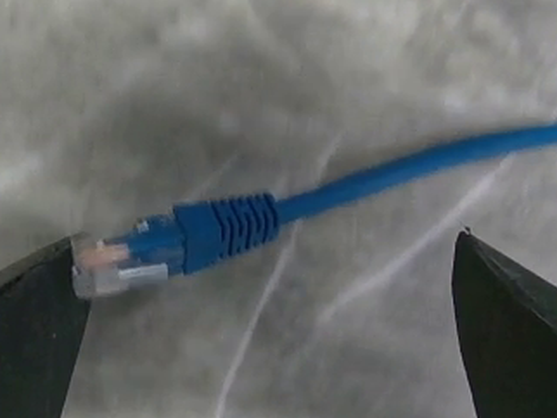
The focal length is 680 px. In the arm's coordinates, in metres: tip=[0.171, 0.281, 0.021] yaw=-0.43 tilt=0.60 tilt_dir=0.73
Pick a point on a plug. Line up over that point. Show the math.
Plug: at (111, 259)
Where the gripper would land: (263, 246)
Gap right in the image ≈ -0.033 m
Gap up in the image ≈ 0.004 m
Image right, in the arm's axes = (cos(yaw), sin(yaw)) = (cos(-0.43), sin(-0.43)) = (0.909, -0.417)
Image up, in the arm's axes = (-sin(yaw), cos(yaw)) = (0.417, 0.909)
Move = gap right × image right + gap up × image up = -0.033 × (0.909, -0.417) + 0.004 × (0.417, 0.909) = (-0.028, 0.017) m
Goal = tip + move = (0.171, 0.281) + (-0.028, 0.017) = (0.143, 0.298) m
Distance to move = √((-0.028)² + 0.017²) = 0.033 m
Already lined up (within 0.02 m)? 0.033 ≥ 0.02, so no
